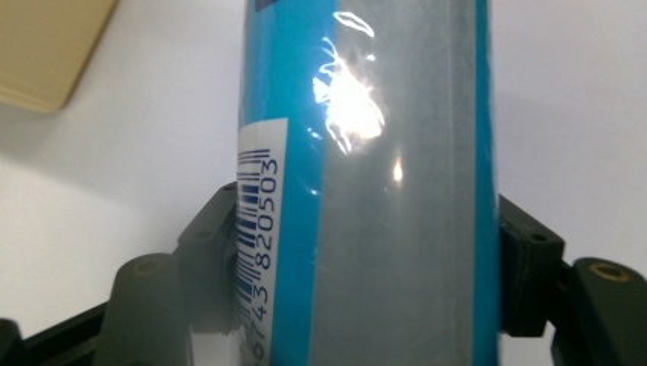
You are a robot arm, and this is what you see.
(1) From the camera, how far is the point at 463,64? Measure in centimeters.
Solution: roughly 6.8 centimeters
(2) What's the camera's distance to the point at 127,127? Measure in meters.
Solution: roughly 0.268 meters
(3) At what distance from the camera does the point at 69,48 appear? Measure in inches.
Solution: roughly 9.9 inches
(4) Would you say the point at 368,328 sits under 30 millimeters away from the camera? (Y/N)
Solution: N
